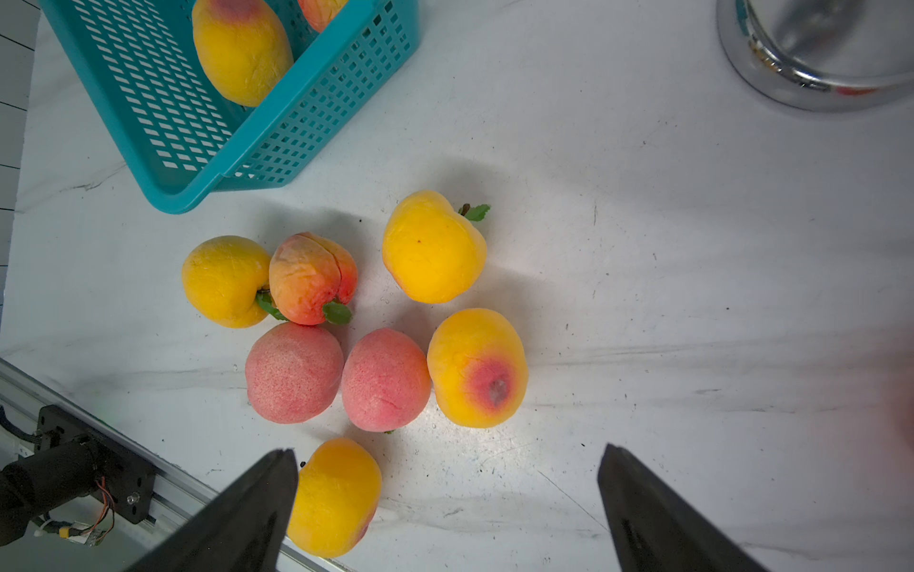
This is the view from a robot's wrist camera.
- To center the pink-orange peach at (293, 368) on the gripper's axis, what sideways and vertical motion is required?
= Left by 12.0 cm, then down by 7.7 cm.
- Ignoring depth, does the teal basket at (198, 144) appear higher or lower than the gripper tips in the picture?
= Higher.
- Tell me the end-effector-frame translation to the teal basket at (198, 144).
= Left by 22.0 cm, then up by 6.6 cm, then forward by 24.0 cm.
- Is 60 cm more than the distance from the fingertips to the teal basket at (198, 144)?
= Yes.
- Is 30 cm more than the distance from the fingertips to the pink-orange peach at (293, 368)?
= Yes.
